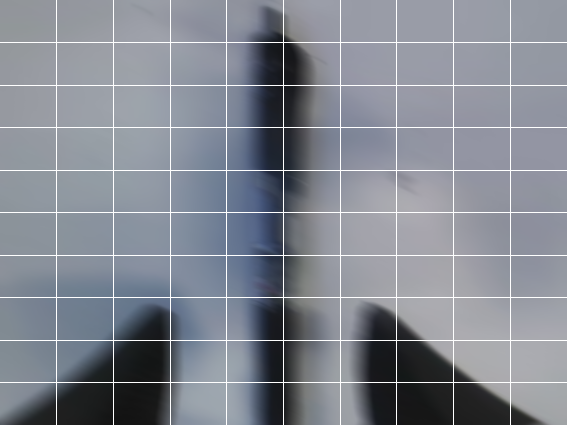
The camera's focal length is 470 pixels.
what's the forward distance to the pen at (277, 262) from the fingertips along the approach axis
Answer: 26 mm
